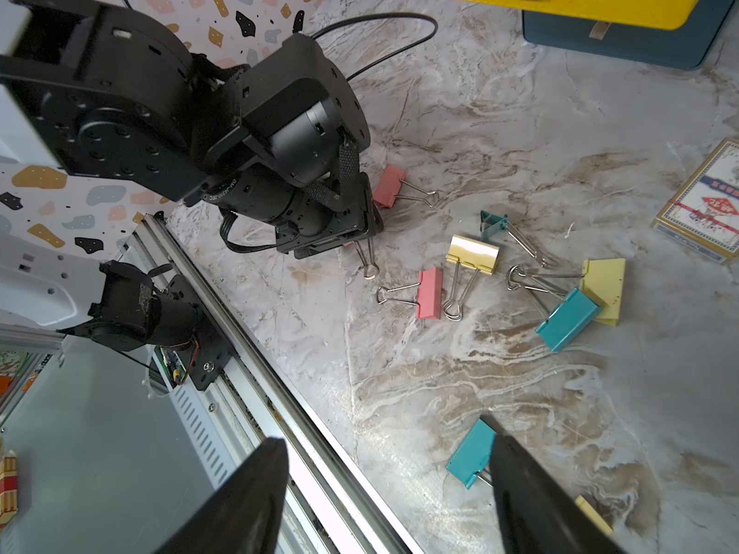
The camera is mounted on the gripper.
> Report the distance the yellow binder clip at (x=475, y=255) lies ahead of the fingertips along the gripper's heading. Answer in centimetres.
About 23.5 cm
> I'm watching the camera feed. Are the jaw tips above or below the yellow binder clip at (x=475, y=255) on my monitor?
Below
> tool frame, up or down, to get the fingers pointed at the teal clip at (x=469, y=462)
Down
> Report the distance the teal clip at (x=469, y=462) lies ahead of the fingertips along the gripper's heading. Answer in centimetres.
About 11.0 cm
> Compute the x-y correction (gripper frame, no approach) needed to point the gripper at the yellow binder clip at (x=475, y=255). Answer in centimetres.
Right: 8.6 cm, then down: 3.8 cm
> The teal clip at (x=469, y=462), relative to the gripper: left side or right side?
Right
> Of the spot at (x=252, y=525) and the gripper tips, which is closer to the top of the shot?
The gripper tips
